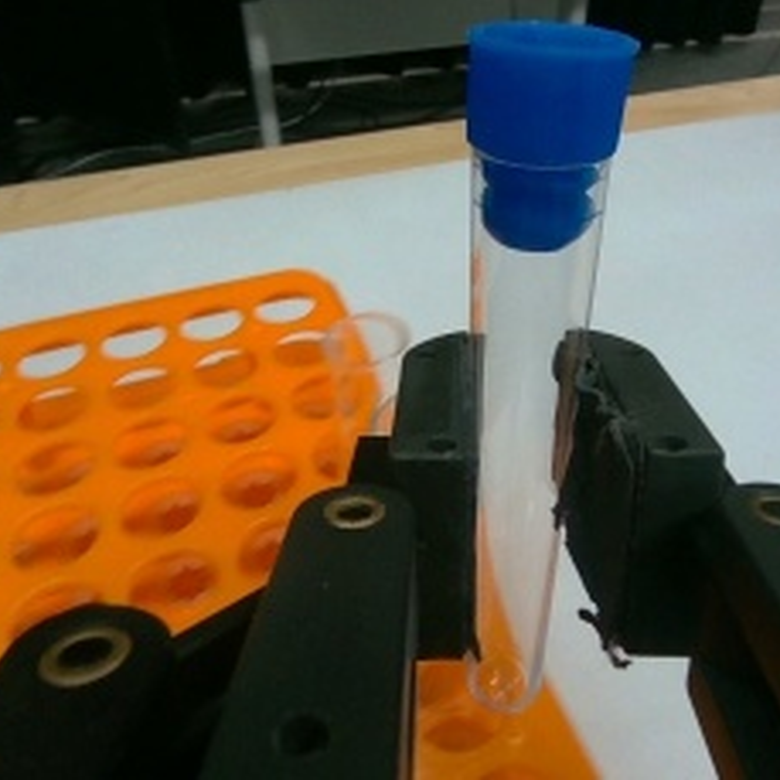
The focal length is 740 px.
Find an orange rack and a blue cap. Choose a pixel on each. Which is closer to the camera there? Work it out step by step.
Orange rack: at (73, 458), depth ≈ 18.4 cm
Blue cap: at (553, 100), depth ≈ 5.7 cm
Comparison: 5.7 < 18.4
Closer to the camera: blue cap
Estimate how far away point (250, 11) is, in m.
1.504
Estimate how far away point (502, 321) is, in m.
0.071
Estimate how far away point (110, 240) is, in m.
0.347
